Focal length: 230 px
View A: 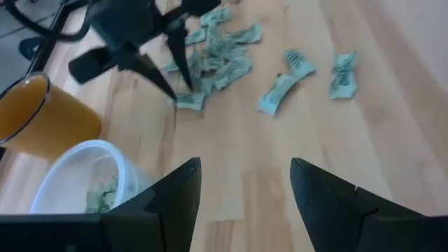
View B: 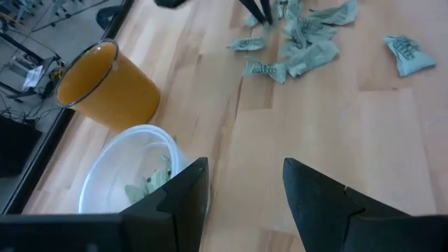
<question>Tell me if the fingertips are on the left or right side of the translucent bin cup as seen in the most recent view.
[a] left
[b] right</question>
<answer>[b] right</answer>
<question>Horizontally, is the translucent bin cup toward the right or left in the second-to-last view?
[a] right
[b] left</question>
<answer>[b] left</answer>
